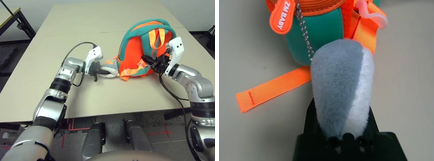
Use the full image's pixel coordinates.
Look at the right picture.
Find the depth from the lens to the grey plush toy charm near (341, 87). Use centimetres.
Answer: ~7.2 centimetres
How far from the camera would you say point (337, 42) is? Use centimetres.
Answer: ~9.5 centimetres
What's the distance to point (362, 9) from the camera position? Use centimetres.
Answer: ~12.4 centimetres
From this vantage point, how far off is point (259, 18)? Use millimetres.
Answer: ~219 millimetres
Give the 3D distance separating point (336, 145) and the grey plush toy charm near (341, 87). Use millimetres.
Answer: ~29 millimetres
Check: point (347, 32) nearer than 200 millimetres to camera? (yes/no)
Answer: yes
